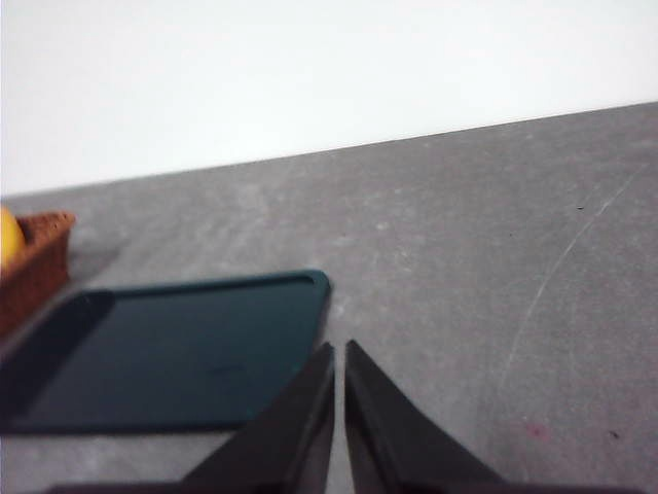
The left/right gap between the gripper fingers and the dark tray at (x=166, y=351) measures 13 cm to the left.
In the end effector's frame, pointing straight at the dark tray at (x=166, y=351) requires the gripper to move down.
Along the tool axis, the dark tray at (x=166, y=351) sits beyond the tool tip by 20 cm.
